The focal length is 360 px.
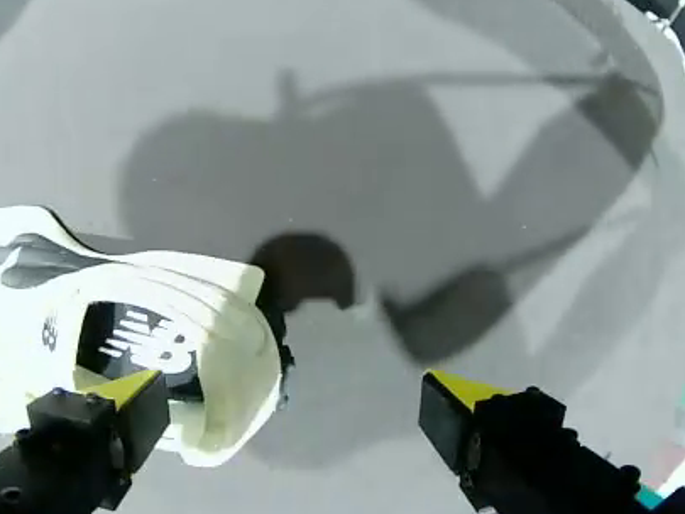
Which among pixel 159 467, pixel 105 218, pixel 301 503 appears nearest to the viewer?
pixel 105 218

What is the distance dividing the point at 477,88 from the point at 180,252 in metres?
0.240

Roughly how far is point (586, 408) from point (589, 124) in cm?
29.2

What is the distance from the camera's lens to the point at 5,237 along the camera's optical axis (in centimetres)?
16.9

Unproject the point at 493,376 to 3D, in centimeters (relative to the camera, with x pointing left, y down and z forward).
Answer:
(-12.3, 9.6, 26.2)

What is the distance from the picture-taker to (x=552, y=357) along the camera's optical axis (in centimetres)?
27.6

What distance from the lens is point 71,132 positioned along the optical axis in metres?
0.177

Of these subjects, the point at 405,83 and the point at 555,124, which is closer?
the point at 405,83

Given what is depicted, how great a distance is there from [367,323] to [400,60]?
182mm

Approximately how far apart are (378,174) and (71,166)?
20.4 cm

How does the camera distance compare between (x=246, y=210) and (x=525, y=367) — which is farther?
(x=525, y=367)

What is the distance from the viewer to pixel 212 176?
20.3 cm

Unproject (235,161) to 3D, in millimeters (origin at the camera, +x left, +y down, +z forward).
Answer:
(64, -58, 205)

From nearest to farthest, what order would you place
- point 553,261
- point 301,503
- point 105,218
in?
point 105,218 → point 301,503 → point 553,261

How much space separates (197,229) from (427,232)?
0.148 metres

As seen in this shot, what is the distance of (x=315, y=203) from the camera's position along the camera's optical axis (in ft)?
0.716

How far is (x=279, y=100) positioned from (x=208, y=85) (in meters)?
0.047

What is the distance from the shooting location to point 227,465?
221 millimetres

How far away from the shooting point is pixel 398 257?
233 millimetres

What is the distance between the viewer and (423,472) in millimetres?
257

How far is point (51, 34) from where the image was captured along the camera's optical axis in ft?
0.524

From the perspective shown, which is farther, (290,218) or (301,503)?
(301,503)

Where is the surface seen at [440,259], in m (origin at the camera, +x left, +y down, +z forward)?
(-0.068, 0.002, 0.241)
